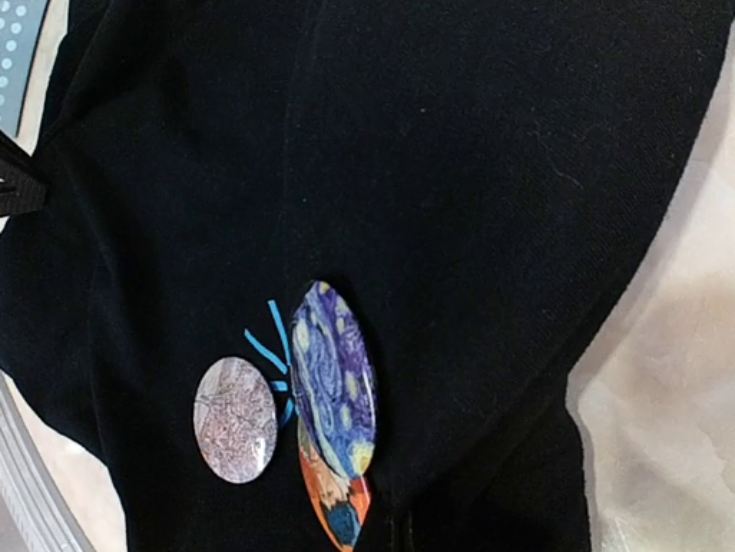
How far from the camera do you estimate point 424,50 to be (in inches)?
4.34

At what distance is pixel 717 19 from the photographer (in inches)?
3.00

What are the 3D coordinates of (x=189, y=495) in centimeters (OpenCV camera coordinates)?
(-6.6, 8.1, 16.0)

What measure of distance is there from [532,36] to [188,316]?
0.478 ft

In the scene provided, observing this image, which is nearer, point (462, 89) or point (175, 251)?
point (462, 89)

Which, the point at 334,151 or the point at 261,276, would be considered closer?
the point at 334,151

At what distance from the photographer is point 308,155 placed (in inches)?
5.25

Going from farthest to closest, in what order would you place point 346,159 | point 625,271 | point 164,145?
point 164,145 > point 346,159 > point 625,271

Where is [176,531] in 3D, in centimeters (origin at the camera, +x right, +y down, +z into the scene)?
(-7.1, 9.5, 15.6)

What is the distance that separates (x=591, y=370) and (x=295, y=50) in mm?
128

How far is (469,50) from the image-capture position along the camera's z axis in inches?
4.09

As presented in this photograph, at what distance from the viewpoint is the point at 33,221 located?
0.207 metres

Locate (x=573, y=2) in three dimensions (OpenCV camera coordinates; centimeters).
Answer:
(4.5, -6.0, 8.8)

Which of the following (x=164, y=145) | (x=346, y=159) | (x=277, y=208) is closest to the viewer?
(x=346, y=159)

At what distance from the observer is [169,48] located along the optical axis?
17.0 cm

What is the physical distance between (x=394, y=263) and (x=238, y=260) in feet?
0.214

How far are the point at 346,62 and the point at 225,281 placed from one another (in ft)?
0.270

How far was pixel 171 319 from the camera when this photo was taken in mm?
177

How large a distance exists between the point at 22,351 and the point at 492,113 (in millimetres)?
263

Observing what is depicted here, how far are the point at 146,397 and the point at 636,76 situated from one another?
0.194 meters

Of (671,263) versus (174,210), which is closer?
(671,263)

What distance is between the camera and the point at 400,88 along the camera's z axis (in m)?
0.115

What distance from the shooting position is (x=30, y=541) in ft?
1.076
